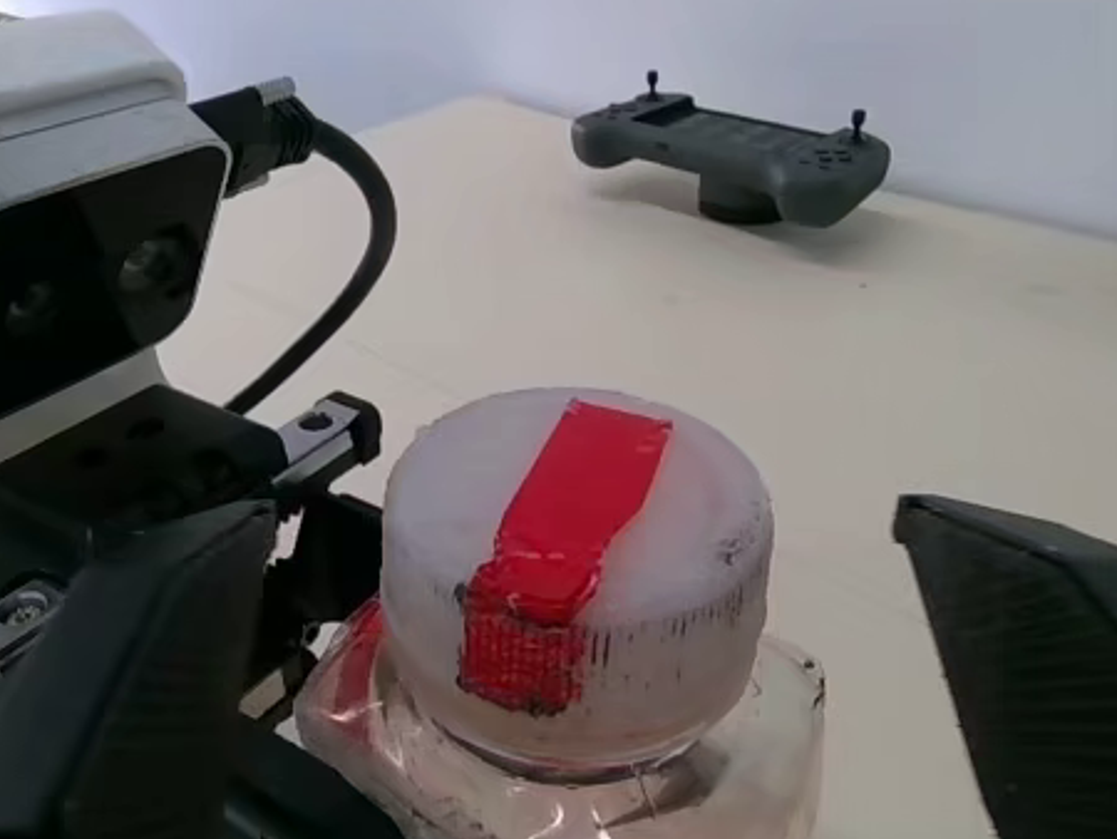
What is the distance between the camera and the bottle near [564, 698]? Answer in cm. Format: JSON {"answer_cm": 8.7}
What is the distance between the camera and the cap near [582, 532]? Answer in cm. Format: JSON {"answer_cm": 8.8}
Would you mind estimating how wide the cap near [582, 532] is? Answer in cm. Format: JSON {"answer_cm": 3.6}
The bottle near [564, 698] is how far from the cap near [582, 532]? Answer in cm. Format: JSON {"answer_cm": 1.5}
